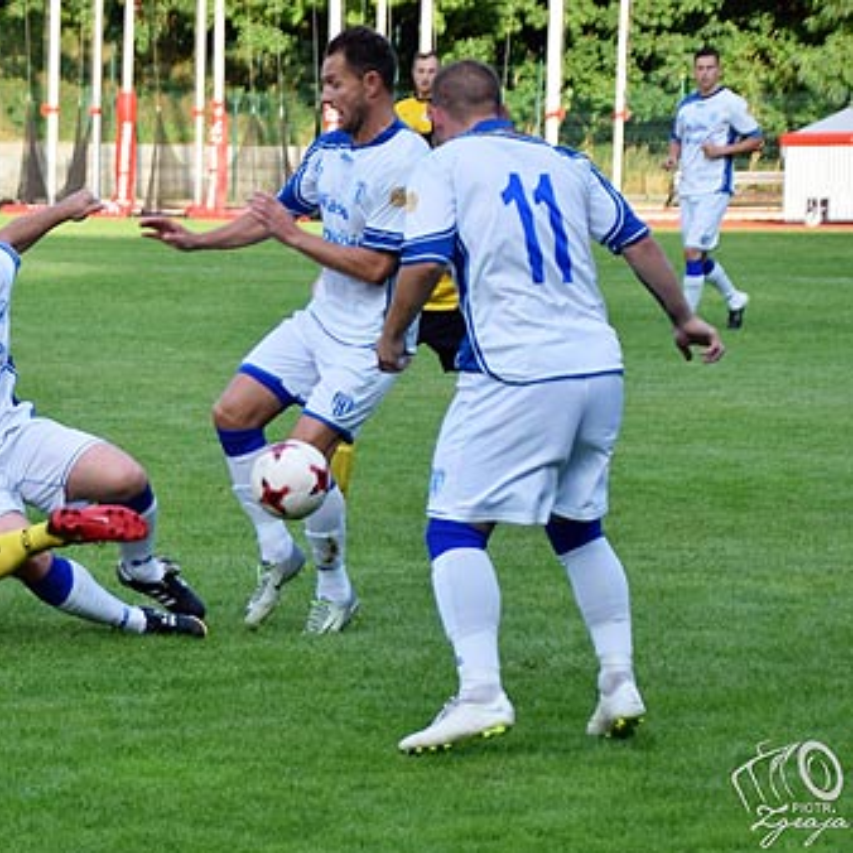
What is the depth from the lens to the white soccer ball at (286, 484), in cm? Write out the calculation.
Opposite edges: (250, 479), (332, 479)
Actual span parallel to the image plane ≈ 26.4 cm
Span in the image = 332 - 250 = 82 px
Focal length ≈ 4940 px
Distance from the camera = focal length * actual span / span in the image = 4940 * 26.4 / 82 = 1590.4 cm
